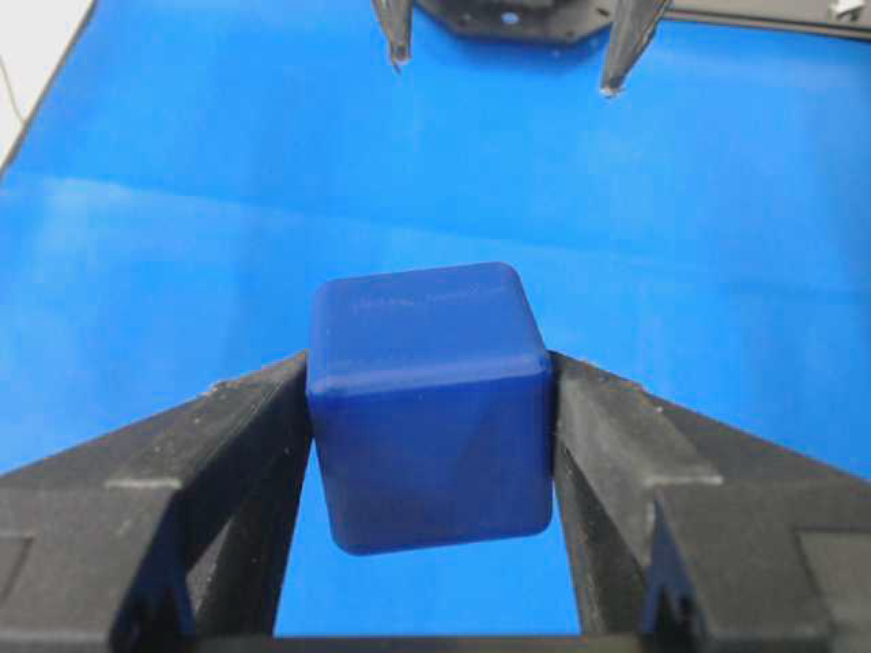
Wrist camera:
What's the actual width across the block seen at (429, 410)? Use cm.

3.7 cm

